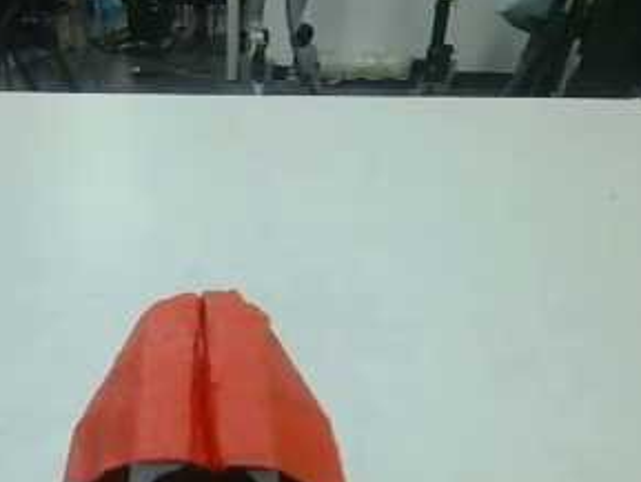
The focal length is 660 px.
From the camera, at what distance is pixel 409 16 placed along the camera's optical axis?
289.9 centimetres

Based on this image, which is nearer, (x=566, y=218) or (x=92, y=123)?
(x=566, y=218)

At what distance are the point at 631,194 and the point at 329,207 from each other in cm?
18.9

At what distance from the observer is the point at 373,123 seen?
600mm

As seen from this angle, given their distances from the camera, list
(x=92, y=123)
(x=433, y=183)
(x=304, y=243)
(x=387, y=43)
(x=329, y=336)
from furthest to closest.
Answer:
(x=387, y=43) → (x=92, y=123) → (x=433, y=183) → (x=304, y=243) → (x=329, y=336)

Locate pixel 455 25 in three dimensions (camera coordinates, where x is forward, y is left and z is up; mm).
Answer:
(2844, -487, 789)

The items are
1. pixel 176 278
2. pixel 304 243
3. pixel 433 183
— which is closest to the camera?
pixel 176 278

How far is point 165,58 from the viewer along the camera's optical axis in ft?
11.213

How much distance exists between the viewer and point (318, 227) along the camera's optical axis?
1.321 feet

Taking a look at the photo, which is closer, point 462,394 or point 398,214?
point 462,394

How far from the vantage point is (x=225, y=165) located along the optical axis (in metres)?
0.498

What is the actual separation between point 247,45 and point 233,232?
8.980 feet

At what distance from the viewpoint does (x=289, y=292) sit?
1.080 feet

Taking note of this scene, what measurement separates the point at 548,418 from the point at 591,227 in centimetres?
19.3

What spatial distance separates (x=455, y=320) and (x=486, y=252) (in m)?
0.081

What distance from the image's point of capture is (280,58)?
2.863 m

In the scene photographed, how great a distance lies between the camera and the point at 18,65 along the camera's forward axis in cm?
244.8

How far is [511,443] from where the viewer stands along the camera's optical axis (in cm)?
23.7

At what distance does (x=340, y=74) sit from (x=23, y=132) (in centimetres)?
251.2

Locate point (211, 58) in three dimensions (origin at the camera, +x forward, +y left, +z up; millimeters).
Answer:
(3428, 543, 879)

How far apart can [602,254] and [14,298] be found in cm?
30.5

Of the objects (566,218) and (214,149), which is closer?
(566,218)

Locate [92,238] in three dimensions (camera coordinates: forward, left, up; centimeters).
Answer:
(37.6, 13.1, 0.3)
